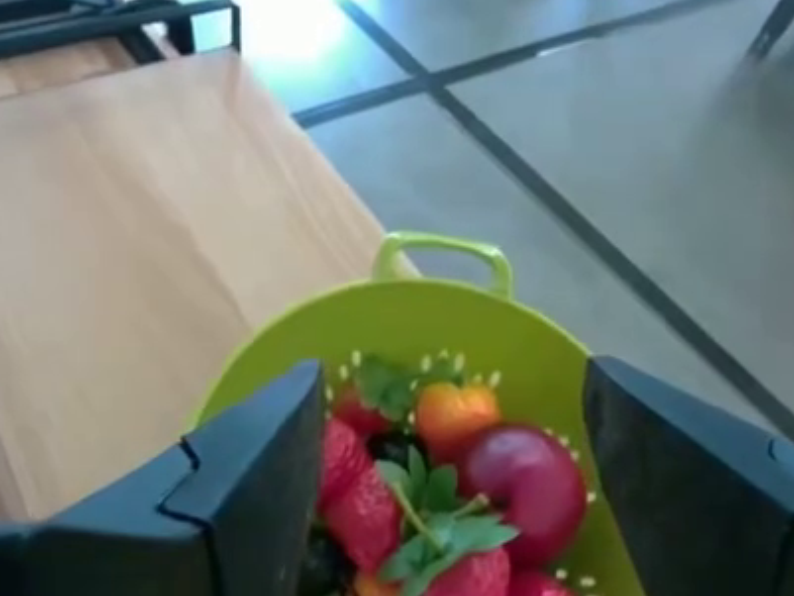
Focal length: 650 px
(1) gripper left or right of the dark berry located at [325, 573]?
Solution: Right.
(2) To reach the red strawberry located at [533, 593], does the lime-green produce basket located at [400, 317] need to go left or right, judging by the image?
Solution: Right.
(3) Picture-wise, does getting the red strawberry located at [533, 593] to the lime-green produce basket located at [400, 317] require moving it down or up?
Solution: Up.
(4) Should the gripper move down or up in the image if it needs to back off from the dark berry?
Solution: Up.
